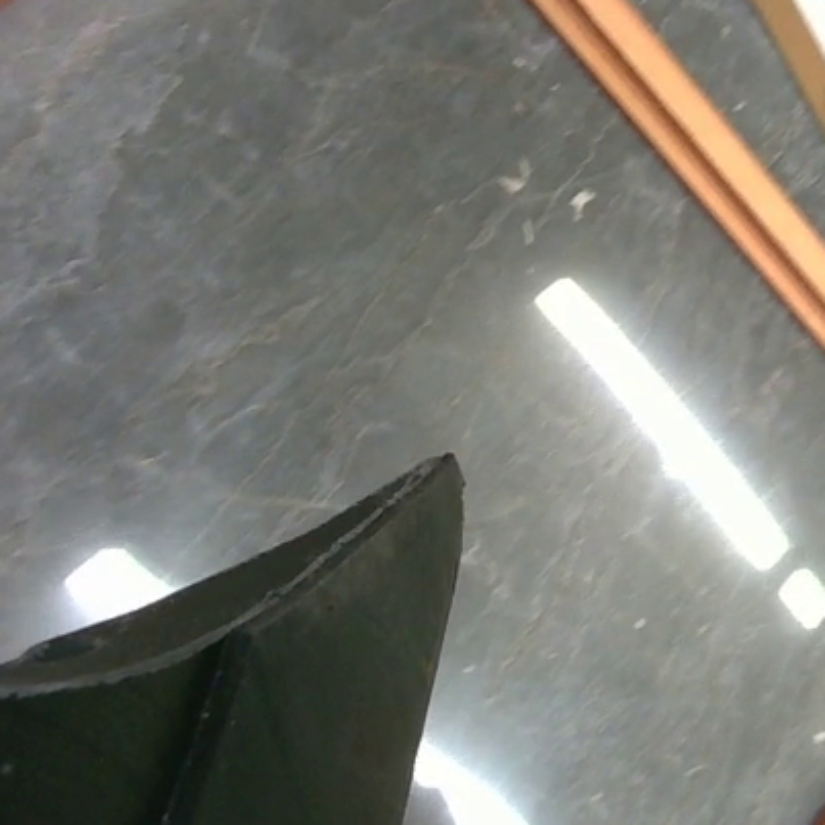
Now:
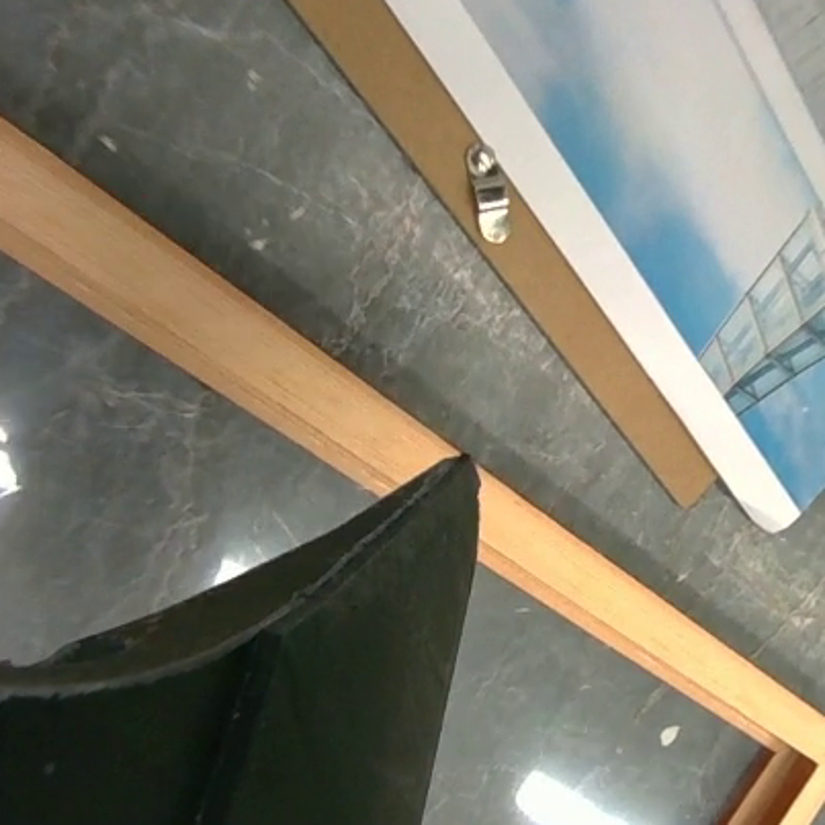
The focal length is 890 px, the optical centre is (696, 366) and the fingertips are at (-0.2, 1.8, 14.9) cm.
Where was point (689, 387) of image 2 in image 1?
out of view
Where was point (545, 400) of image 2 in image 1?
out of view
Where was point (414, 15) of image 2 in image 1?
[807, 6]
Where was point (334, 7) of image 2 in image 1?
out of view
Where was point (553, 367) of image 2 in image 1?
out of view
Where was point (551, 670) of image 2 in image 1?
out of view
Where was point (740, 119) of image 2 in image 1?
out of view
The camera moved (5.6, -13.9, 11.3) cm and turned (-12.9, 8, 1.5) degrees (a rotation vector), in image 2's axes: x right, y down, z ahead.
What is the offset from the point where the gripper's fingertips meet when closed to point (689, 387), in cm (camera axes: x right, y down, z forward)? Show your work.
Match in image 1: out of view, so can't triangulate
Estimated depth: about 25.8 cm
Right of the camera = (x - centre x) * depth / focal length = (689 - 696) * 25.8 / 890 = -0.2 cm
Down from the camera = (y - centre y) * depth / focal length = (387 - 366) * 25.8 / 890 = 0.6 cm
Offset = (right, down, depth) - fingertips = (-0.2, 0.6, 25.8) - (-0.2, 1.8, 14.9) = (0.0, -1.2, 10.9) cm
Between the fingers? no
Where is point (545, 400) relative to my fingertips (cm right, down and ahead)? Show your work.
Match in image 1: out of view, so can't triangulate
Estimated depth: about 23.7 cm
Right of the camera = (x - centre x) * depth / focal length = (545 - 696) * 23.7 / 890 = -4.0 cm
Down from the camera = (y - centre y) * depth / focal length = (400 - 366) * 23.7 / 890 = 0.9 cm
Offset = (right, down, depth) - fingertips = (-4.0, 0.9, 23.7) - (-0.2, 1.8, 14.9) = (-3.8, -0.9, 8.8) cm
Between the fingers? no
